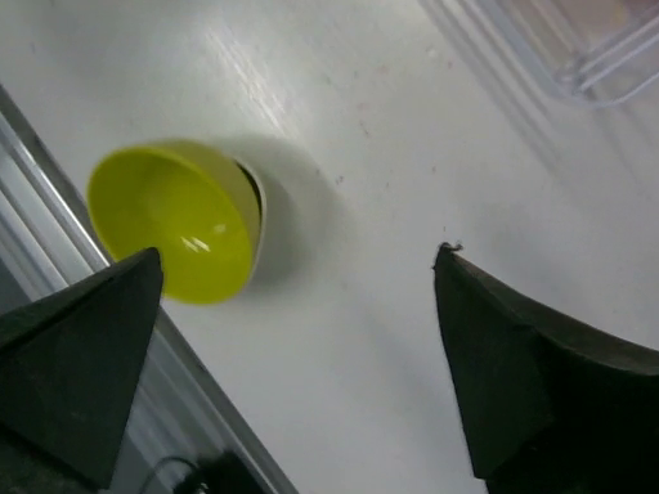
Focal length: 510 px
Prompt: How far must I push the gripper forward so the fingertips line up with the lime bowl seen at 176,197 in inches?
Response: about 6 in

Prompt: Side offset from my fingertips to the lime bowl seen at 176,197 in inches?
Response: left 4 in

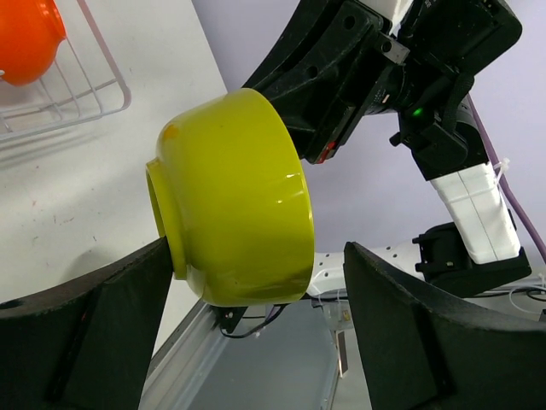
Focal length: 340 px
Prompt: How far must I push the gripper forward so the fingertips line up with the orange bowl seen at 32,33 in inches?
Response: about 8 in

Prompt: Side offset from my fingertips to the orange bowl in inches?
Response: left 8 in

